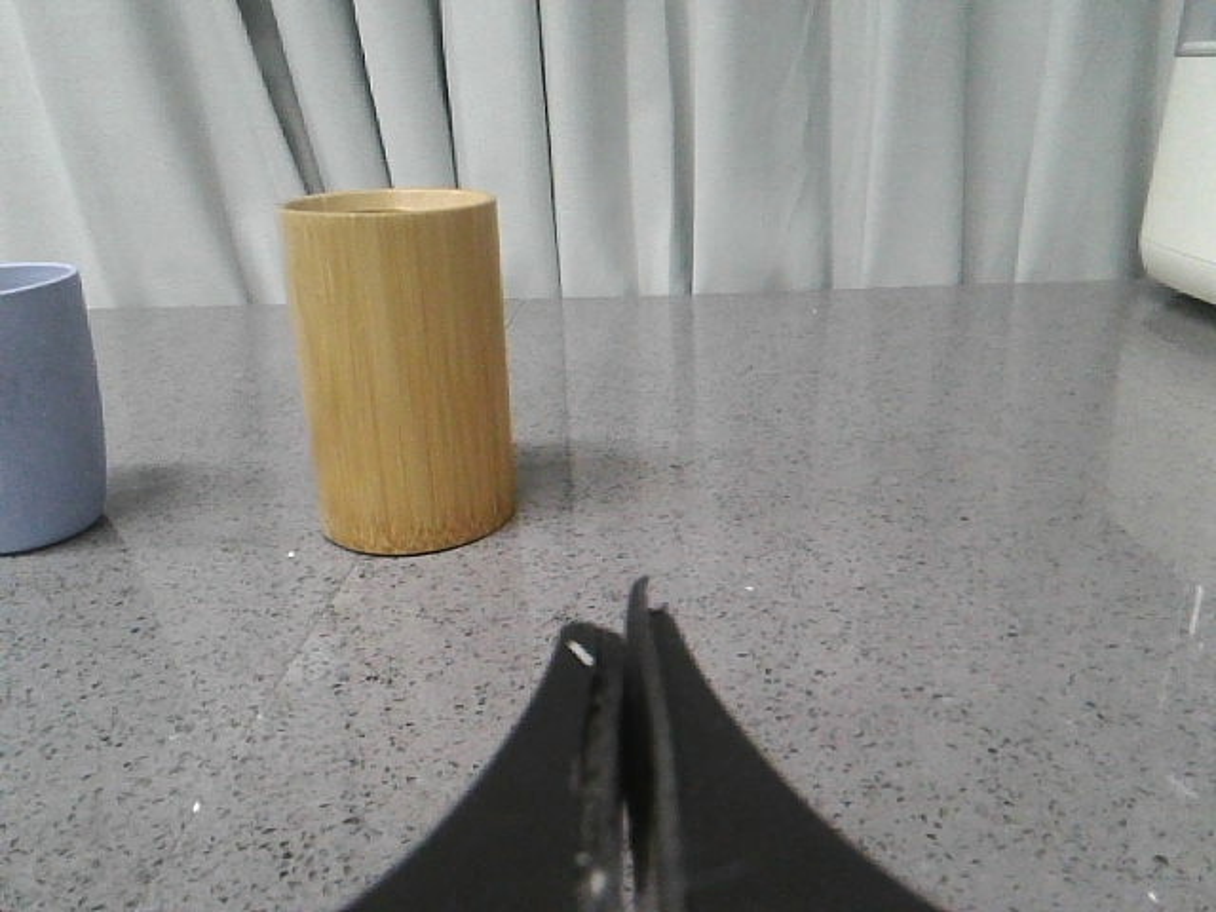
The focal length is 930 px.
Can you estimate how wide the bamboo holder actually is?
roughly 0.077 m
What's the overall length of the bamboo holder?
roughly 0.150 m
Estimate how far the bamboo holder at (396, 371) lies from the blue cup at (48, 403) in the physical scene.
roughly 0.143 m
